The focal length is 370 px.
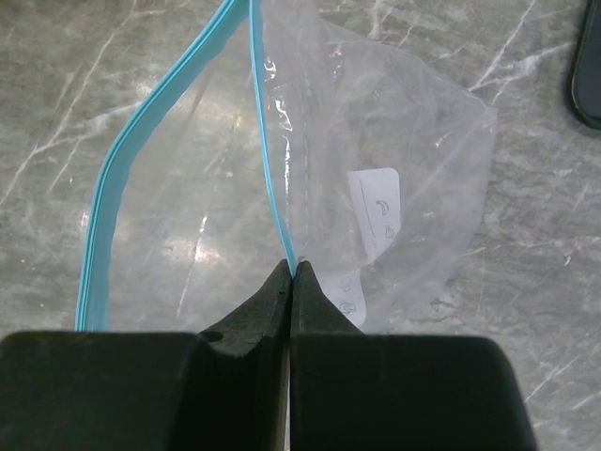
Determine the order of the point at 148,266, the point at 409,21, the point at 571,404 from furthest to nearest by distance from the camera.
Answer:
the point at 571,404 > the point at 148,266 > the point at 409,21

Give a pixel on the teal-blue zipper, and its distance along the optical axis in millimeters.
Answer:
(265, 160), 328 millimeters

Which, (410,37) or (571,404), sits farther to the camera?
(571,404)

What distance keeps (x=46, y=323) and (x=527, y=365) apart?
47.2cm

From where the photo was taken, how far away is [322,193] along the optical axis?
34.1cm

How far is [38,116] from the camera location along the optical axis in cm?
32.1

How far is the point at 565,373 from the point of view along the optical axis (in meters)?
0.37

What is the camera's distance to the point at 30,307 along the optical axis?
346 mm

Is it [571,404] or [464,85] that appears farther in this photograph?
[571,404]

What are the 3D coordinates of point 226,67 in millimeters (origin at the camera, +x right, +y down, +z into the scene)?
(-70, -136, 319)

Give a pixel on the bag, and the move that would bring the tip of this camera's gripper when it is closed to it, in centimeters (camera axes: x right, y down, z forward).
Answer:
[394, 151], offset (8.4, -8.3, 18.3)

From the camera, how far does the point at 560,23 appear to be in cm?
32.0

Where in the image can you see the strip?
(127, 160)

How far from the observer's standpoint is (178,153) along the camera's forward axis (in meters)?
0.33

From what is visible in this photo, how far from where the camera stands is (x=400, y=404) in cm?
3.0

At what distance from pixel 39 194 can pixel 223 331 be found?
1.118ft

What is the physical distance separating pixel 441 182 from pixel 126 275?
305mm

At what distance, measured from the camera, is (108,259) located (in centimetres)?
34.1

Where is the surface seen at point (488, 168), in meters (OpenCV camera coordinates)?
(0.166, -0.050, 0.336)

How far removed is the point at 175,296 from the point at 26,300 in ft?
0.46
